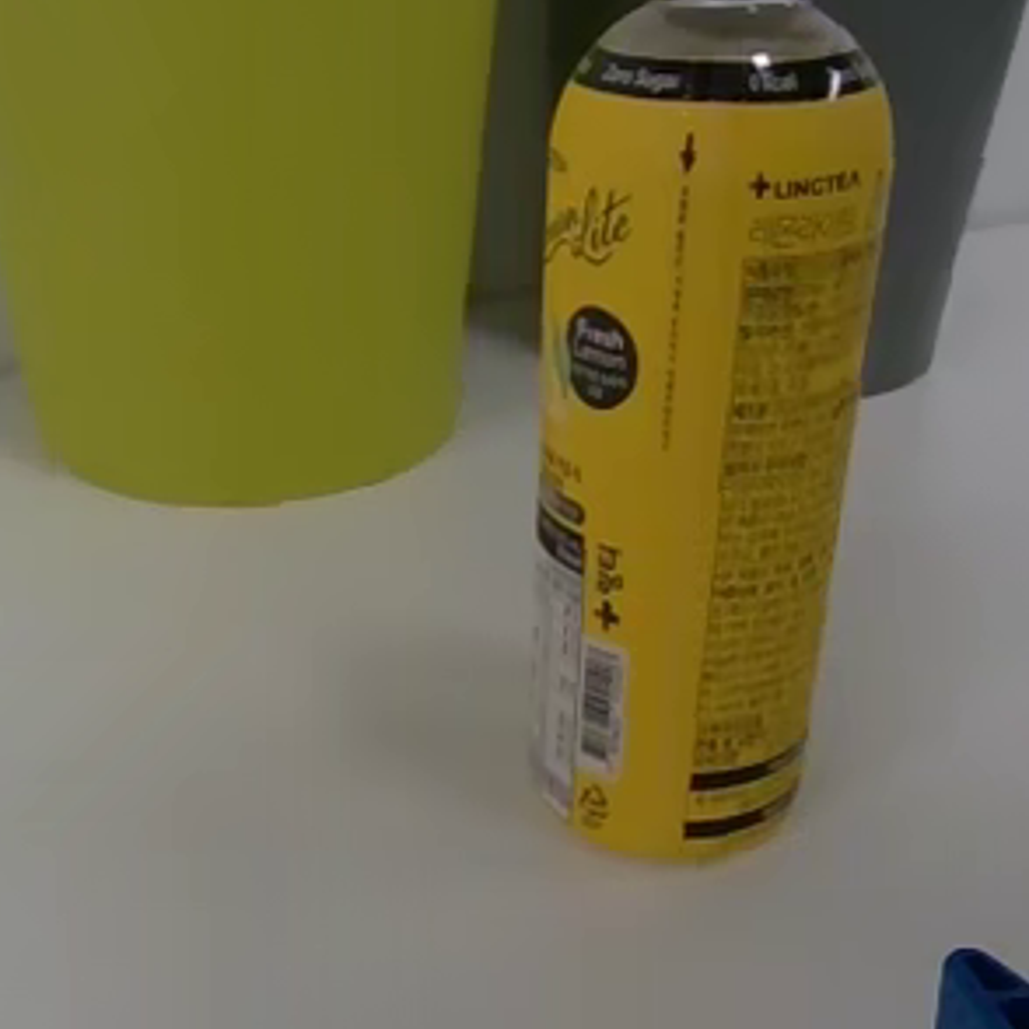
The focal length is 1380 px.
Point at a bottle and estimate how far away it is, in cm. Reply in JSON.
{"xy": [719, 197], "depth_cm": 23.3}
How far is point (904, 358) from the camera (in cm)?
55.4
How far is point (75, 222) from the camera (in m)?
0.416
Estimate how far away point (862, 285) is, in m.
0.252
